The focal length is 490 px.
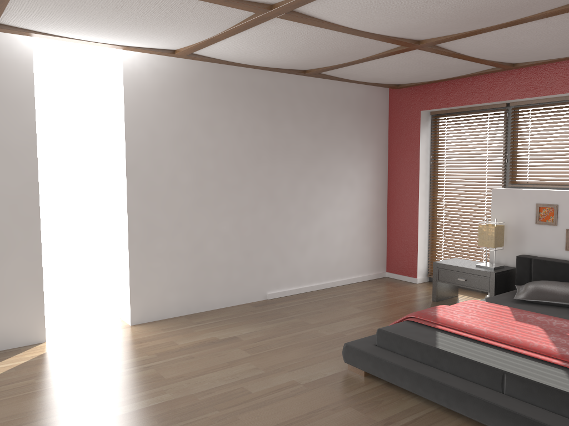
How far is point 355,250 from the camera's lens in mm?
6099

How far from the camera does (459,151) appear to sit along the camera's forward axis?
5.69 metres

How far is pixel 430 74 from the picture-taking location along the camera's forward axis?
190 inches

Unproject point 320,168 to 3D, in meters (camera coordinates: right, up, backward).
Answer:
(0.42, 0.51, -5.67)

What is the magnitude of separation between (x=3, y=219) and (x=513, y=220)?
4.60 m

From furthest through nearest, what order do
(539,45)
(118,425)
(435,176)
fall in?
(435,176) → (539,45) → (118,425)

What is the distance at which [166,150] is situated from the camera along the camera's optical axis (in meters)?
4.54

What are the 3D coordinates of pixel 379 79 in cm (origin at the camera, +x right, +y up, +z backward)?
(99, 139, -511)

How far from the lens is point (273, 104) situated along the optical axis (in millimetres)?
5212

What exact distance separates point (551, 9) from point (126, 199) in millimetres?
3494

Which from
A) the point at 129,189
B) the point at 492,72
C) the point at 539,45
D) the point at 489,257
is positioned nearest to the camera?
the point at 539,45

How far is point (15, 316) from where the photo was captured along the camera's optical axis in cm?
388

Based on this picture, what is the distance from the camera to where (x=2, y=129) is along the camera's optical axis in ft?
12.3

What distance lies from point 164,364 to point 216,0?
2.47 metres

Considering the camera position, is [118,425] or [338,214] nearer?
[118,425]

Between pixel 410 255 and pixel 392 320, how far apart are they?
1.72 meters

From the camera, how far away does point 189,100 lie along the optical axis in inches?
183

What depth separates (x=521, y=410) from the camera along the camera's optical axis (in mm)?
2471

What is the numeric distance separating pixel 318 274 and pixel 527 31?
333 cm

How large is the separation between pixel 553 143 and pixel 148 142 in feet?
12.8

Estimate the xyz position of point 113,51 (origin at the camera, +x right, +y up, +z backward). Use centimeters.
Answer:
(-153, 145, -442)

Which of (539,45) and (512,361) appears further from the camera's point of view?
(539,45)
